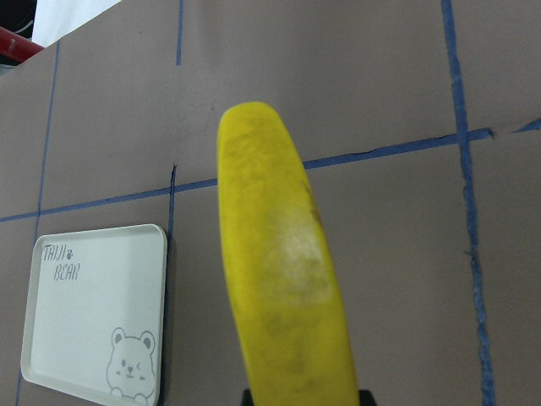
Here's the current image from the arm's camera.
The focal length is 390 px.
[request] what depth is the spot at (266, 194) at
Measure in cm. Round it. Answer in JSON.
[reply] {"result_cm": 14}
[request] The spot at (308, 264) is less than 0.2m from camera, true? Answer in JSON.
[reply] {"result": true}
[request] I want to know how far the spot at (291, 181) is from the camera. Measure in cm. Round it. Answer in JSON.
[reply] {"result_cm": 15}
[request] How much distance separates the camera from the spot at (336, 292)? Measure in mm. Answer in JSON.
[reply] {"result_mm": 133}
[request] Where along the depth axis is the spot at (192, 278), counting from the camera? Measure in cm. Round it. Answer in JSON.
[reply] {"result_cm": 54}
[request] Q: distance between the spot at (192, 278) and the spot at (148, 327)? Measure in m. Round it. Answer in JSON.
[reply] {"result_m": 0.11}
